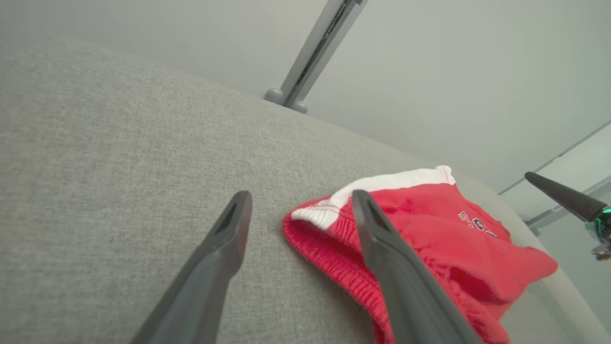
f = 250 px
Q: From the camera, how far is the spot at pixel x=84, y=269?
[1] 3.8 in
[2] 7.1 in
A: 1
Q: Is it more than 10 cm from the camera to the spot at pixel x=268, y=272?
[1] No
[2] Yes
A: 2
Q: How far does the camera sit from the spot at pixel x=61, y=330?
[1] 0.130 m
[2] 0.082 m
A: 2
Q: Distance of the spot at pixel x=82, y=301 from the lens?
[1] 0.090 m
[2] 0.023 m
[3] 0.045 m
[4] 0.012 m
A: 1
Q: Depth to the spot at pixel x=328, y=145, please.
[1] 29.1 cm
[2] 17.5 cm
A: 1
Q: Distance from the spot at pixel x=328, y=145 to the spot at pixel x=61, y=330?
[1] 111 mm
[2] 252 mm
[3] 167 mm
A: 2
